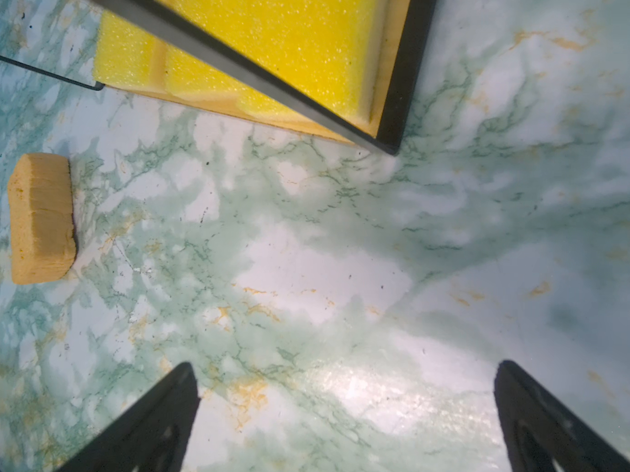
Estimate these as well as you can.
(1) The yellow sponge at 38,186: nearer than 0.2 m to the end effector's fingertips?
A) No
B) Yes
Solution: A)
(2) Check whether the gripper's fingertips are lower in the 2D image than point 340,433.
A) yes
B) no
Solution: B)
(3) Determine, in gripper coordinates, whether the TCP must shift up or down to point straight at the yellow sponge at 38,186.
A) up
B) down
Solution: B)
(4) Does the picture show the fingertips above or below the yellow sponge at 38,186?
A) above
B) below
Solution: B)
